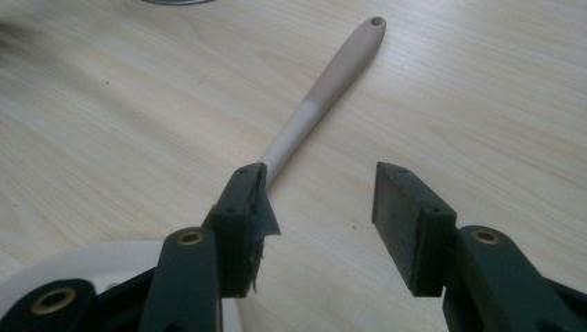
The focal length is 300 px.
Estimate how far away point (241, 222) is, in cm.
7.2
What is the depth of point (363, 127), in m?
0.206
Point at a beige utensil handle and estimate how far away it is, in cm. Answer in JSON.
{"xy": [357, 51], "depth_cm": 22.6}
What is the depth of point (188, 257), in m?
0.062
